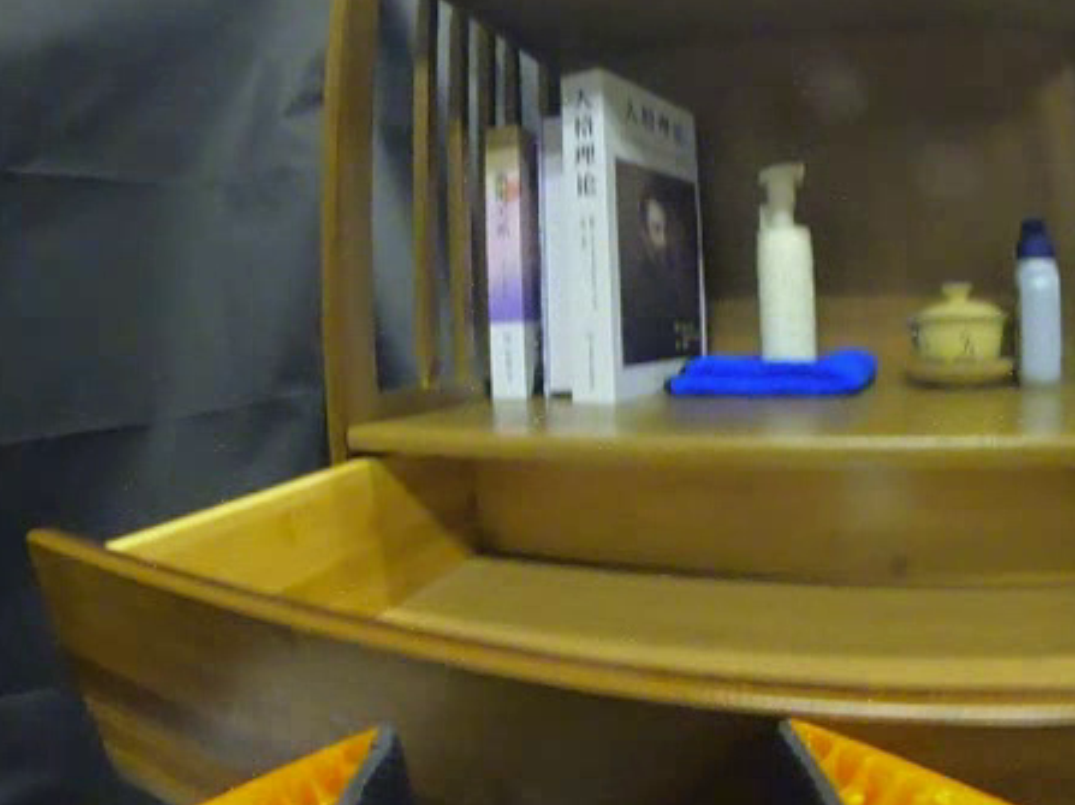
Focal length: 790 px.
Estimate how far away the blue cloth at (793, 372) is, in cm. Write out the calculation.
Real size ≈ 14.5 cm
Endpoints: (681, 372), (874, 372)
Apparent size = 874 - 681 = 193 px
Distance = focal length · real size / apparent size = 790 · 14.5 / 193 = 59.4 cm
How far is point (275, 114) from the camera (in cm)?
110.3
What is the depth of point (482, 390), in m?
0.619
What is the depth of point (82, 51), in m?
0.798
